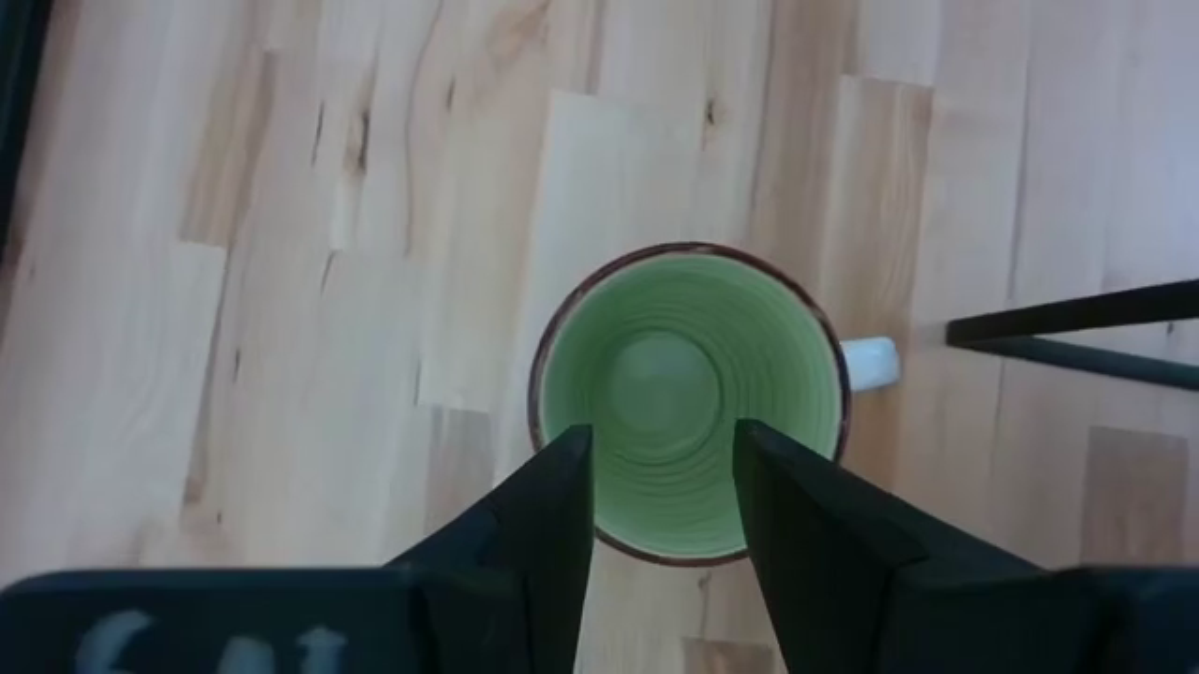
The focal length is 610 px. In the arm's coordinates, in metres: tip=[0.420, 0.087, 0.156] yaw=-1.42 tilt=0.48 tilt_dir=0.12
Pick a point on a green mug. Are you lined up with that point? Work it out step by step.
Green mug: pixel (688, 345)
Where the gripper would land: (624, 433)
Offset right in the image ≈ 0.025 m
Offset up in the image ≈ 0.037 m
Image right, in the arm's axes = (cos(yaw), sin(yaw)) = (cos(-1.42), sin(-1.42)) = (0.150, -0.989)
Image up, in the arm's axes = (-sin(yaw), cos(yaw)) = (0.989, 0.150)
Move = offset right · image right + offset up · image up = 0.025 · (0.150, -0.989) + 0.037 · (0.989, 0.150) = (0.040, -0.019) m
New position = tip + move = (0.420, 0.087) + (0.040, -0.019) = (0.460, 0.068) m
Length of the move = √(0.040² + (-0.019)²) = 0.044 m
Lined up (within 0.02 m)? 0.044 ≥ 0.02, so no
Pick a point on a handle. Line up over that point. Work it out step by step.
Handle: pixel (872, 356)
Where the gripper would land: (624, 433)
Offset right in the image ≈ 0.072 m
Offset up in the image ≈ 0.026 m
Image right, in the arm's axes = (cos(yaw), sin(yaw)) = (cos(-1.42), sin(-1.42)) = (0.150, -0.989)
Image up, in the arm's axes = (-sin(yaw), cos(yaw)) = (0.989, 0.150)
Move = offset right · image right + offset up · image up = 0.072 · (0.150, -0.989) + 0.026 · (0.989, 0.150) = (0.037, -0.067) m
New position = tip + move = (0.420, 0.087) + (0.037, -0.067) = (0.457, 0.020) m
Length of the move = √(0.037² + (-0.067)²) = 0.077 m
Lined up to begin with (within 0.02 m)? 0.077 ≥ 0.02, so no
